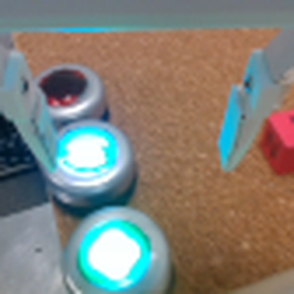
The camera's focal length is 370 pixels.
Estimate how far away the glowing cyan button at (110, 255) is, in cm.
23.3
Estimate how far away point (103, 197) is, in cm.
26.2
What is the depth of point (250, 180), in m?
0.295
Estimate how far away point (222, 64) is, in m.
0.381
